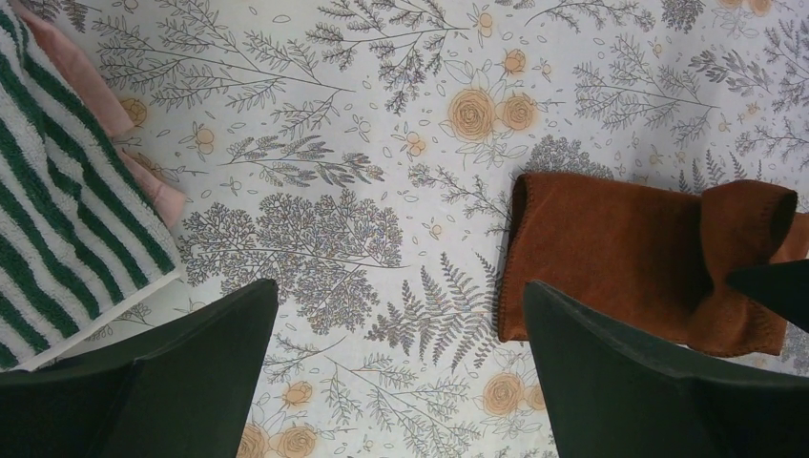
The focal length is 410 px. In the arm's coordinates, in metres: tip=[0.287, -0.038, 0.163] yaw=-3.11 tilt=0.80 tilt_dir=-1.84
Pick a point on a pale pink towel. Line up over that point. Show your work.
Pale pink towel: at (94, 86)
Spot straight below the gripper: (340, 236)
Error right in the picture: about -0.143 m
Error up in the picture: about 0.096 m
Picture right, in the arm's axes = (cos(yaw), sin(yaw)) = (cos(-3.11), sin(-3.11)) = (-1.000, -0.032)
Picture up, in the arm's axes = (-sin(yaw), cos(yaw)) = (0.032, -1.000)
Move = error right * picture right + error up * picture up = -0.143 * (-1.000, -0.032) + 0.096 * (0.032, -1.000) = (0.146, -0.091) m
Goal = tip + move = (0.287, -0.038) + (0.146, -0.091) = (0.433, -0.129) m
Length of the move = sqrt(0.146^2 + (-0.091)^2) = 0.172 m
Lined up before moving (within 0.02 m)? 0.172 >= 0.02, so no
